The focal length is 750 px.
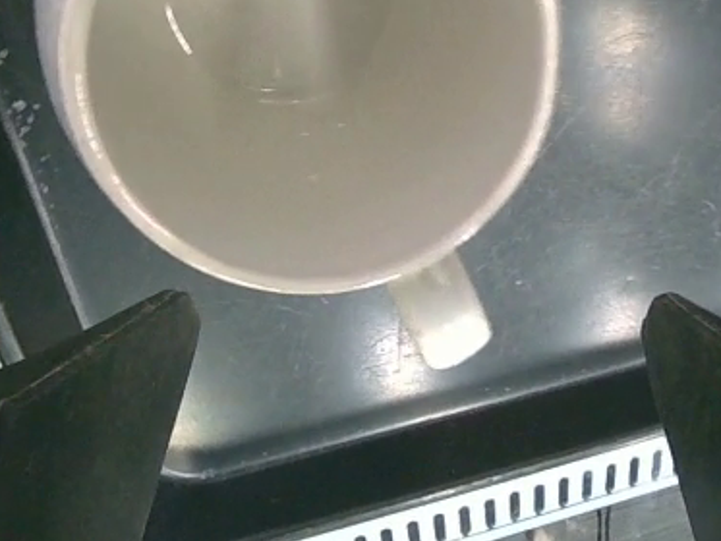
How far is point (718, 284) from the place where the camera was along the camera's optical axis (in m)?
0.28

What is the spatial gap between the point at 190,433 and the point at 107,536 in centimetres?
15.1

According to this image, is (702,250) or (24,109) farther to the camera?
(702,250)

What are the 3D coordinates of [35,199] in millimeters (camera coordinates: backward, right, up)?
(-209, -86, 19)

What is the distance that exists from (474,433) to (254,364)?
3.39 inches

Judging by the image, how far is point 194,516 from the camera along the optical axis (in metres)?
0.27

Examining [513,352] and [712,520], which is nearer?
[712,520]

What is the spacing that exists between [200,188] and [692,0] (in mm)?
160

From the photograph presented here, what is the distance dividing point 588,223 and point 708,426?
141 millimetres

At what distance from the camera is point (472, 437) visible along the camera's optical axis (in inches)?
10.99

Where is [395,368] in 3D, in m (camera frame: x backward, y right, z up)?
(-0.269, 0.013, -0.034)

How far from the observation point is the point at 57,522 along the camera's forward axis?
103 millimetres

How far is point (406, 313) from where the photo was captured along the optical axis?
0.18 m

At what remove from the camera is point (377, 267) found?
0.14 m

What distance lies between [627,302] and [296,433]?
0.13m

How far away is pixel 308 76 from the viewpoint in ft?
0.67

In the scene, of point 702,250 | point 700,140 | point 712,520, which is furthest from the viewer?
point 702,250

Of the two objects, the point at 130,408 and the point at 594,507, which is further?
the point at 594,507

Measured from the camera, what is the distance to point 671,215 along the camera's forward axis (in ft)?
0.83

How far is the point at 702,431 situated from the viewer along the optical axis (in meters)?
0.12

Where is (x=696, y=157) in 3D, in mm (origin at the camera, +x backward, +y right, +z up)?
(-243, 114, 38)

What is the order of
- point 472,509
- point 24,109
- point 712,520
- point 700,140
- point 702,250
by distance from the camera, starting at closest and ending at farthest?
point 712,520, point 24,109, point 700,140, point 702,250, point 472,509
